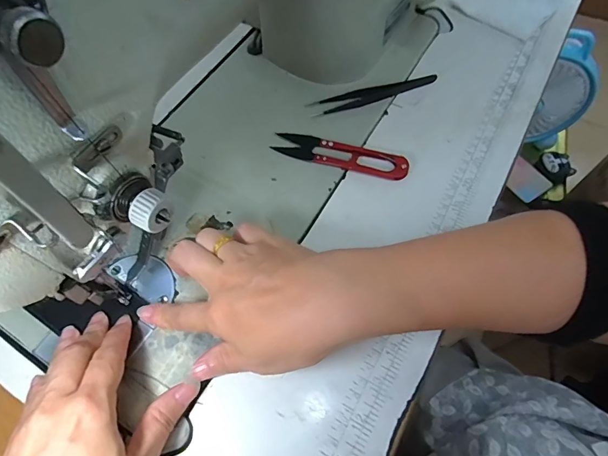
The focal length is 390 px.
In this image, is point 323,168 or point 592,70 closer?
point 323,168

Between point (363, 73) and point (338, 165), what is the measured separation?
108 mm

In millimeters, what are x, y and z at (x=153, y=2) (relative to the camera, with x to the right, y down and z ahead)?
(-59, -89, 154)

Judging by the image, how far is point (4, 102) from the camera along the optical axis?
0.413 ft

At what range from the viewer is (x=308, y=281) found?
0.206 m

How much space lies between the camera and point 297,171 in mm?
337

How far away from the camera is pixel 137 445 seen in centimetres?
22.0

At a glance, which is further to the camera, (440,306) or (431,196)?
(431,196)

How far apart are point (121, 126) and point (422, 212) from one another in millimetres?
231

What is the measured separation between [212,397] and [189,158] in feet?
0.648

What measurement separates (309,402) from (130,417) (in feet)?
0.375

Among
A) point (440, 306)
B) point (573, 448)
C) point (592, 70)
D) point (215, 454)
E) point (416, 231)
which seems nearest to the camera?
point (440, 306)

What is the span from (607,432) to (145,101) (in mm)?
462

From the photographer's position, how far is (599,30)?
5.512 ft

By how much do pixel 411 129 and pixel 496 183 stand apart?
88 mm

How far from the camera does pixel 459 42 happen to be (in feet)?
1.337

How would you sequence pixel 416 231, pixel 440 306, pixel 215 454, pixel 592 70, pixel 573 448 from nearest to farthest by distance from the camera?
pixel 440 306, pixel 215 454, pixel 416 231, pixel 573 448, pixel 592 70

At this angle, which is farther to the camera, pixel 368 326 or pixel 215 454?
pixel 215 454

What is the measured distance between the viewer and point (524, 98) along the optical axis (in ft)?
1.183

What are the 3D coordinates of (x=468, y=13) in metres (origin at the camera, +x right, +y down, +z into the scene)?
(0.178, -0.233, 0.420)

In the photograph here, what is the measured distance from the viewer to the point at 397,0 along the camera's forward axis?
1.170 feet

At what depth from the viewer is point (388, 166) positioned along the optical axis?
33.2cm

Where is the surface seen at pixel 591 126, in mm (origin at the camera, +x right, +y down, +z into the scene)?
(933, -330, 1264)
